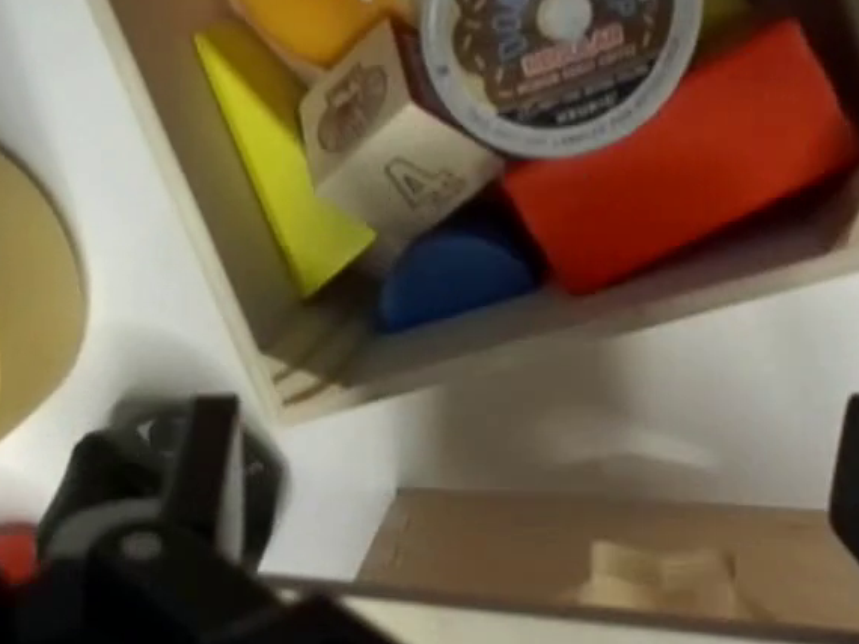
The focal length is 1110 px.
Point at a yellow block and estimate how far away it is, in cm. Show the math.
Location: (253, 85)
Edge pixels: (228, 21), (340, 270)
Span in pixels = √((340 - 228)² + (270 - 21)²) = 273 px
Physical span ≈ 6.2 cm
Depth = focal length × physical span / span in pixels = 1110 × 6.2 / 273 = 25.2 cm
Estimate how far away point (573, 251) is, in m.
0.215
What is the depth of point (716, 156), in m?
0.202
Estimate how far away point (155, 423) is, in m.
0.292
